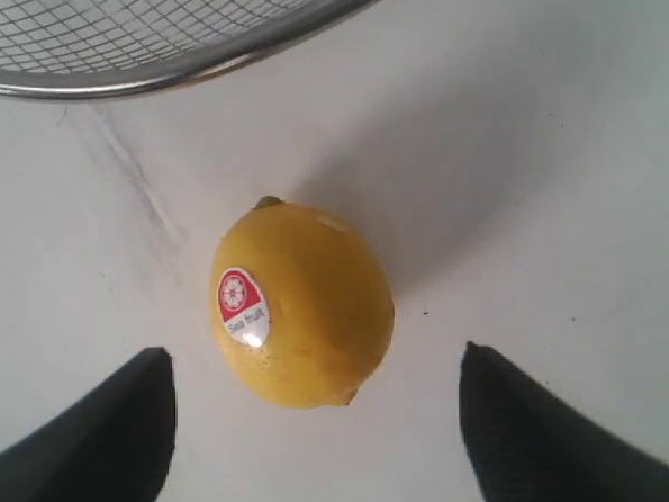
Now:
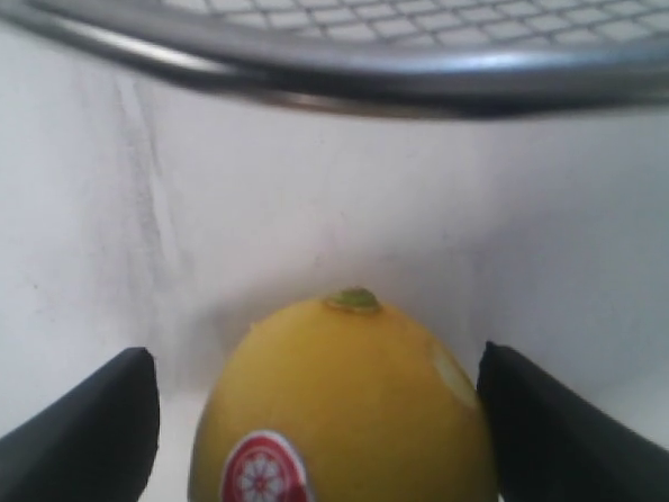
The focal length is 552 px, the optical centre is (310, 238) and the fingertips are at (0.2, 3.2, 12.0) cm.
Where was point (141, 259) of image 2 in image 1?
[155, 238]
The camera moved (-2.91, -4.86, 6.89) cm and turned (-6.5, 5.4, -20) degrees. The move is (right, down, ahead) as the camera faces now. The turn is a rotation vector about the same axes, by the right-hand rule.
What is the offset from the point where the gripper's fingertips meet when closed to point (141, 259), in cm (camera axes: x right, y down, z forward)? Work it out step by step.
In image 1: (155, 238)
Lens distortion: small
Without the rotation = (155, 238) rotated by (6.5, -5.4, 20) degrees = (117, 111)
Shift in y = 111 - 259 = -148 px
Pixels from centre = 111 - 238 = -127 px
Depth = (focal length × move down - pixels from centre × move ahead) / shift = (552 × (-4.86) - (-127) × 6.89) / (-148) = (-2682.72 - (-875.03)) / (-148) = -1807.69 / (-148) = 12.2 cm
Right of the camera = (x - centre x) × depth / focal length = (141 - 310) × 12.2 / 552 = -3.7 cm
Down from the camera = (y - centre y) × depth / focal length = (259 - 238) × 12.2 / 552 = 0.5 cm
From the fingertips = (right, down, depth) - fingertips = (-3.7, 0.5, 12.2) - (0.2, 3.2, 12.0) = (-3.9, -2.7, 0.2) cm
Between the fingers? no
